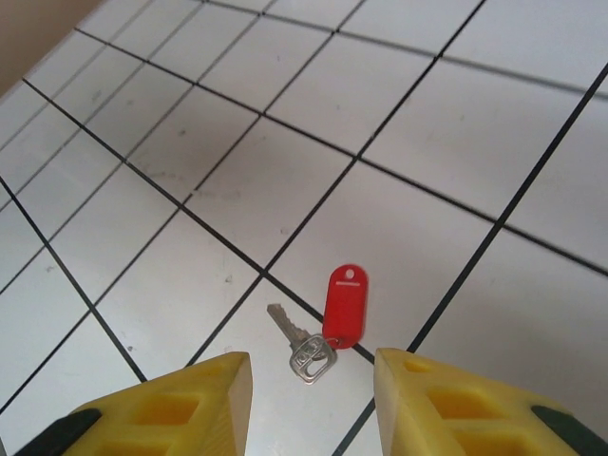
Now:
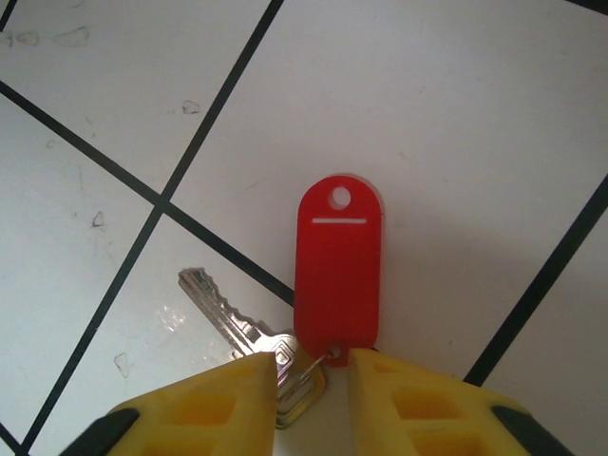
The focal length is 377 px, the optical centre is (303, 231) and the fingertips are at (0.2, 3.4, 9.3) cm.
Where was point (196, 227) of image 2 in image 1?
[279, 284]
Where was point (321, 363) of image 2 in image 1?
[333, 348]
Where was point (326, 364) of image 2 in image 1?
[335, 348]
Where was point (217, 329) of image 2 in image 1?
[283, 333]
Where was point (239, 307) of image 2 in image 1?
[296, 323]
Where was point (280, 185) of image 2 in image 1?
[322, 267]
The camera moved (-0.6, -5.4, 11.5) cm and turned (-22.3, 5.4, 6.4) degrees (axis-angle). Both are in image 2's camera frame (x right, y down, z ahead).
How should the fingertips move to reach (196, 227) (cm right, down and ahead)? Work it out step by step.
In image 1: (279, 284)
Lens distortion: small
Corrected for the turn = (279, 284) rotated by (22.3, -5.4, -6.4) degrees = (240, 139)
Disparity in y = 139 - 227 = -88 px
Pixels from centre = 139 - 231 = -92 px
Depth = (focal length * move down - pixels from centre * move ahead) / disparity = (377 * (-5.4) - (-92) * 11.5) / (-88) = (-2035.8 - (-1058)) / (-88) = -977.8 / (-88) = 11.1 cm
Right of the camera = (x - centre x) * depth / focal length = (196 - 303) * 11.1 / 377 = -3.2 cm
Down from the camera = (y - centre y) * depth / focal length = (227 - 231) * 11.1 / 377 = -0.1 cm
Offset = (right, down, depth) - fingertips = (-3.2, -0.1, 11.1) - (0.2, 3.4, 9.3) = (-3.4, -3.5, 1.8) cm
Between the fingers? no
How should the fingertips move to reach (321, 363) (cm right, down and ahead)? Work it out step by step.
In image 1: (333, 348)
Lens distortion: small
Corrected for the turn = (333, 348) rotated by (22.3, -5.4, -6.4) degrees = (301, 196)
Disparity in y = 196 - 363 = -167 px
Pixels from centre = 196 - 231 = -35 px
Depth = (focal length * move down - pixels from centre * move ahead) / disparity = (377 * (-5.4) - (-35) * 11.5) / (-167) = (-2035.8 - (-402.5)) / (-167) = -1633.3 / (-167) = 9.8 cm
Right of the camera = (x - centre x) * depth / focal length = (321 - 303) * 9.8 / 377 = 0.5 cm
Down from the camera = (y - centre y) * depth / focal length = (363 - 231) * 9.8 / 377 = 3.4 cm
Offset = (right, down, depth) - fingertips = (0.5, 3.4, 9.8) - (0.2, 3.4, 9.3) = (0.3, 0.0, 0.5) cm
Between the fingers? yes
